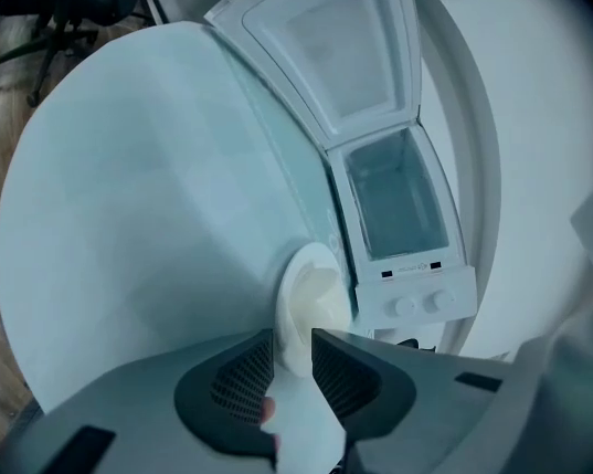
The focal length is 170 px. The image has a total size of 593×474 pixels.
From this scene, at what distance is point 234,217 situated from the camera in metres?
0.12

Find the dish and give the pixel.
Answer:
(309,294)

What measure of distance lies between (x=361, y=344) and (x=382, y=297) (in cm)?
27.3

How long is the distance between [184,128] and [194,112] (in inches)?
0.90

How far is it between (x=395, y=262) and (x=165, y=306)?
37.3cm

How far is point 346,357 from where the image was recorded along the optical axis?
0.07 m

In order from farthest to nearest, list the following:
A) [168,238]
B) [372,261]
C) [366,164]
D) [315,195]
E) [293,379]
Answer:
1. [366,164]
2. [372,261]
3. [315,195]
4. [293,379]
5. [168,238]

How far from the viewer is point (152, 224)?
0.214ft

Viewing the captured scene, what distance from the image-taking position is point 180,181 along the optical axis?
8.3cm

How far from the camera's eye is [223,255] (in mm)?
98

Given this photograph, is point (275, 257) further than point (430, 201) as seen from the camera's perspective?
No

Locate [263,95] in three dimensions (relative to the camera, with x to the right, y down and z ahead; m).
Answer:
(-0.048, -0.211, 0.206)

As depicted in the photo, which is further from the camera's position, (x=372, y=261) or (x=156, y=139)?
(x=372, y=261)

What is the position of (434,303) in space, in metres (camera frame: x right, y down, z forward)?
(0.261, 0.121, 0.246)

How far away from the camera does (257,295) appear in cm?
11.4

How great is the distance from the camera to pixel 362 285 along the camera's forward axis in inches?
12.76

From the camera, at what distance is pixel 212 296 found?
0.08 meters

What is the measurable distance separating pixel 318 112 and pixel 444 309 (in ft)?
1.47
